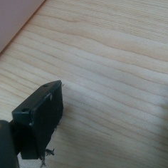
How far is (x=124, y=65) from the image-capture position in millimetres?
142

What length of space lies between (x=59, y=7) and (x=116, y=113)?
0.444 ft

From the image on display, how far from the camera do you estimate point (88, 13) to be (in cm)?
17.1

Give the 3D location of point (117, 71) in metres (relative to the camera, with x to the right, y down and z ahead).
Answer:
(0.032, -0.012, 0.141)

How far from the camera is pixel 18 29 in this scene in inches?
6.81

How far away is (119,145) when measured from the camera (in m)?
0.12

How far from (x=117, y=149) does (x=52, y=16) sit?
0.15 metres

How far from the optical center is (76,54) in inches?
6.08

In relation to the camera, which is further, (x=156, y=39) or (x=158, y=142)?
(x=156, y=39)

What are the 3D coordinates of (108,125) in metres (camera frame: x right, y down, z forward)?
(0.020, 0.034, 0.124)

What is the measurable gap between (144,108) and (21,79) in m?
0.12

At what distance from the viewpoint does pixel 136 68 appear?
139mm

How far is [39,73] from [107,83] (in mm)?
65

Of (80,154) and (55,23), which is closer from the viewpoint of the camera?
(80,154)

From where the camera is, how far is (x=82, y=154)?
4.73 inches

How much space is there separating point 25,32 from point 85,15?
0.216 feet

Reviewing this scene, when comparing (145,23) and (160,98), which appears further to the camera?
(145,23)

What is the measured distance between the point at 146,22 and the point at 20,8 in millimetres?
130

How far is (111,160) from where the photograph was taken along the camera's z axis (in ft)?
0.38

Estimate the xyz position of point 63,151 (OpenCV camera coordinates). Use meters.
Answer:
(-0.016, 0.053, 0.124)

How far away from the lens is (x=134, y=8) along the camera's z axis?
164 mm
